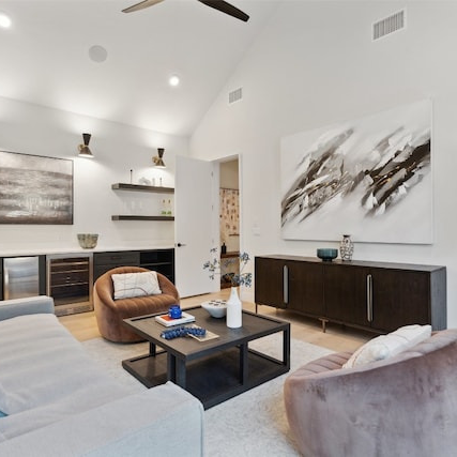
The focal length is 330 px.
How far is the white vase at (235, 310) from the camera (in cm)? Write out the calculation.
Edges: (234, 287), (233, 328)
Real span ≈ 31.7 cm
Span in the image = √((234 - 233)² + (328 - 287)²) = 41 px
Depth = focal length · real span / span in the image = 330 · 31.7 / 41 = 255.1 cm
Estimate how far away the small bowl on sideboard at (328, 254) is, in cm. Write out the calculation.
Edges: (316, 254), (338, 254)
Real span ≈ 25.2 cm
Span in the image = 338 - 316 = 22 px
Depth = focal length · real span / span in the image = 330 · 25.2 / 22 = 378.0 cm
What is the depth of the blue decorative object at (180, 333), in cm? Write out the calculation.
Edges: (160, 334), (206, 330)
Real span ≈ 32.0 cm
Span in the image = √((206 - 160)² + (334 - 330)²) = 46 px
Depth = focal length · real span / span in the image = 330 · 32.0 / 46 = 229.6 cm
